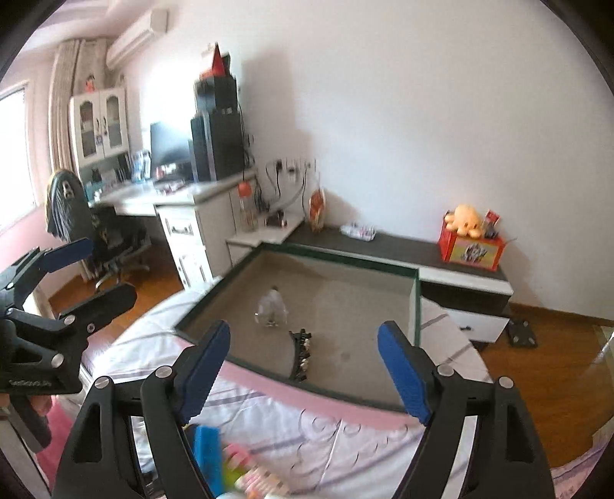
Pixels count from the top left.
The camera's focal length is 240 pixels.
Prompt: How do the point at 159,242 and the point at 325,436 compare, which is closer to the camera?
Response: the point at 325,436

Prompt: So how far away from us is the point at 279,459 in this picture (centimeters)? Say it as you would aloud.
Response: seventeen centimetres

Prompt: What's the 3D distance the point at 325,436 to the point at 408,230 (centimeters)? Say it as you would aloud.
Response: one hundred twenty-one centimetres

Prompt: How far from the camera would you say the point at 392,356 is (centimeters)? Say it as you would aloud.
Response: nine centimetres

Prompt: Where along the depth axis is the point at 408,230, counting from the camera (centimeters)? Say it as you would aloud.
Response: one hundred twenty-one centimetres

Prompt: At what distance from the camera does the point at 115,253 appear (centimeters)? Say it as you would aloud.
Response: one hundred thirty-eight centimetres

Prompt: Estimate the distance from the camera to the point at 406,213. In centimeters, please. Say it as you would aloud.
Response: one hundred seventeen centimetres

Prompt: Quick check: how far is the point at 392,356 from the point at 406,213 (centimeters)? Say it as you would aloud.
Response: one hundred twenty-three centimetres

